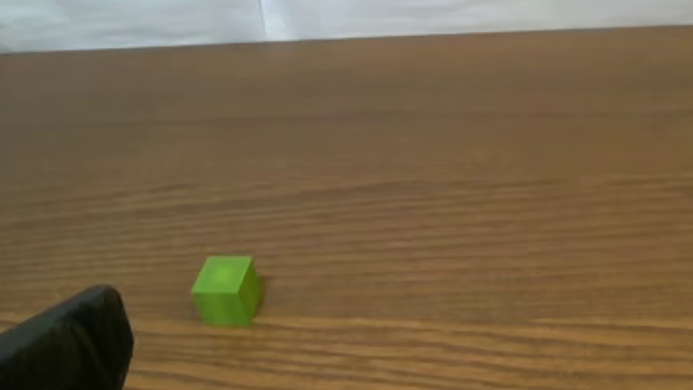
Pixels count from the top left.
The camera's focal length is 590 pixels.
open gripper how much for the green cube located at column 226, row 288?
3.7 cm
